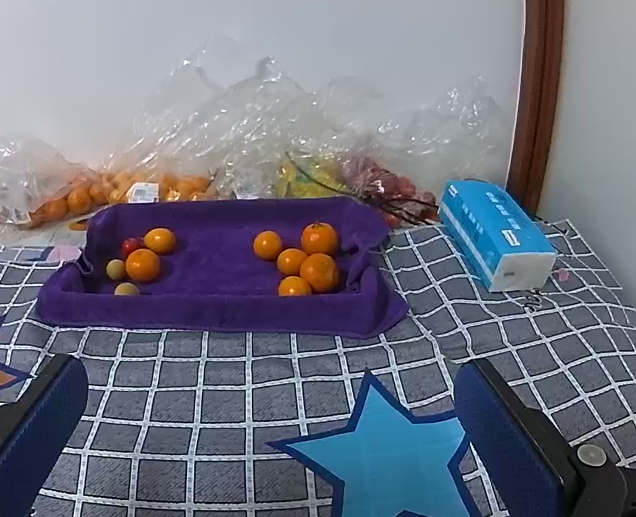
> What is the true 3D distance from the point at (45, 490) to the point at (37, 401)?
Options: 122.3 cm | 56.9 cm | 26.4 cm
26.4 cm
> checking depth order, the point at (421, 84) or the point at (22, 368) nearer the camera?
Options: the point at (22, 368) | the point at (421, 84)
the point at (22, 368)
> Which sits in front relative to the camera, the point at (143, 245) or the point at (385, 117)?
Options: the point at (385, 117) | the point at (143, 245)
the point at (143, 245)
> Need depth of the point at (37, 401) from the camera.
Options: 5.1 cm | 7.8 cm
7.8 cm
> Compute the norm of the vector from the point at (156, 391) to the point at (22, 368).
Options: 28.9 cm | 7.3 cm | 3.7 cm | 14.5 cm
14.5 cm
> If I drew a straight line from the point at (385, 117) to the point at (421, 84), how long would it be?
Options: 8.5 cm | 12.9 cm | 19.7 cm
8.5 cm
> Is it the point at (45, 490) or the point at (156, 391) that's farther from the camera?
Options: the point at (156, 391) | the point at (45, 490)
the point at (156, 391)
